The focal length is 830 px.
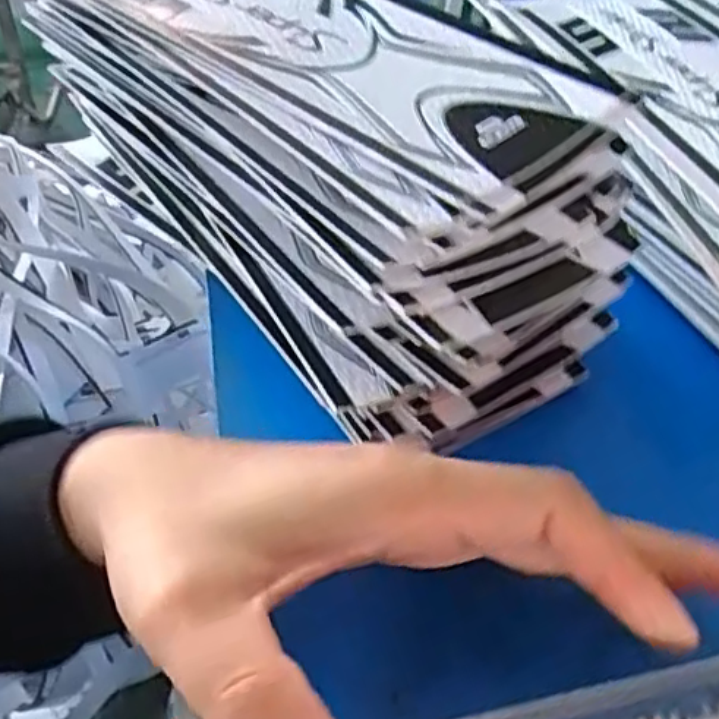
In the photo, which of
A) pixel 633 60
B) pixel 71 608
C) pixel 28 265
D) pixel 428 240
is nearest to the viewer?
pixel 428 240

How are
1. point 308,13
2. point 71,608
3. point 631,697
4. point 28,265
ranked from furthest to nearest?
point 28,265
point 308,13
point 71,608
point 631,697

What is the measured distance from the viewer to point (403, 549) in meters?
0.208

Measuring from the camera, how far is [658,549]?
0.760 ft

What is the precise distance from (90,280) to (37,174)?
109 mm

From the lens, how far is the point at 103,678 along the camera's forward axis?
0.646m

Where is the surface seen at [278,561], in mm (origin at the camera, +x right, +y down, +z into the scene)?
(-19, 47, 200)

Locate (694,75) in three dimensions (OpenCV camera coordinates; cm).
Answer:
(18.1, -15.3, 43.1)

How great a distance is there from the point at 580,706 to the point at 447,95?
0.694ft

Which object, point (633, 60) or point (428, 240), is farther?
point (633, 60)

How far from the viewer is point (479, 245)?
26.7 centimetres

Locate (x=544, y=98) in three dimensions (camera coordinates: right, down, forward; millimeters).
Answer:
(69, -97, 298)

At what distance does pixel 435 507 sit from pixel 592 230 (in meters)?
0.129

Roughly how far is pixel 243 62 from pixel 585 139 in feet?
0.463

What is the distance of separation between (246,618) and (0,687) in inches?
18.41

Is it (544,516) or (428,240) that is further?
(428,240)

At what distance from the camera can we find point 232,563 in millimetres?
197

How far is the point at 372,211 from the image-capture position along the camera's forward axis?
0.256m

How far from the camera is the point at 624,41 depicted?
18.21 inches

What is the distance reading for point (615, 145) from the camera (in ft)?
0.947

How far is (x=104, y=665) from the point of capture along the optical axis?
64.4 centimetres

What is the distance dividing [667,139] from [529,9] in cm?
25.1

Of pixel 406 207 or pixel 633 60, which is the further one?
pixel 633 60
